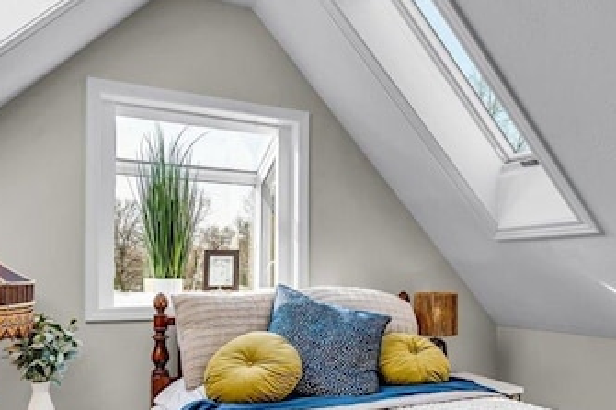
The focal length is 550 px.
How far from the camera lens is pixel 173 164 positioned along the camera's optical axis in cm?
299

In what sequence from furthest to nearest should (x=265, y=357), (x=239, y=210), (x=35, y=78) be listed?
(x=239, y=210), (x=35, y=78), (x=265, y=357)

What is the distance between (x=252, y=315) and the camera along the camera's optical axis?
2510mm

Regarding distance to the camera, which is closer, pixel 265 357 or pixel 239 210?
pixel 265 357

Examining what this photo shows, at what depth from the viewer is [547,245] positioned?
107 inches

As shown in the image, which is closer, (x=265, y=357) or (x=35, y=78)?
(x=265, y=357)

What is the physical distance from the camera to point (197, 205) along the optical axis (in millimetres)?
3036

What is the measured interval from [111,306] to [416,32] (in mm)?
2051

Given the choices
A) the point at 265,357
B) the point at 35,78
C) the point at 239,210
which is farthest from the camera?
the point at 239,210

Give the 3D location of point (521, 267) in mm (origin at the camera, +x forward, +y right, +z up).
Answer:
(3031, 1215, -360)

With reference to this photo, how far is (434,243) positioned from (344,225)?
2.18ft

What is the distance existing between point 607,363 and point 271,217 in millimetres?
2095

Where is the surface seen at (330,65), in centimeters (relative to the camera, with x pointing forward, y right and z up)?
(303, 13, 73)

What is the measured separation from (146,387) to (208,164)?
1223 millimetres

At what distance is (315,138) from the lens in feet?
10.7

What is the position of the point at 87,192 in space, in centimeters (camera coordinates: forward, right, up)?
(270, -104, 5)

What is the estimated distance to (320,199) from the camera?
3203mm

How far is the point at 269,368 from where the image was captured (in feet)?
6.90

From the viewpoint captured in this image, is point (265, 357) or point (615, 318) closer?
point (265, 357)

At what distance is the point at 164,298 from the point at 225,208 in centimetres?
68

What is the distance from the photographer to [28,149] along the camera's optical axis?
8.56 feet

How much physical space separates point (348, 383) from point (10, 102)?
1944 mm

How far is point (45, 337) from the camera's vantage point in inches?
89.6
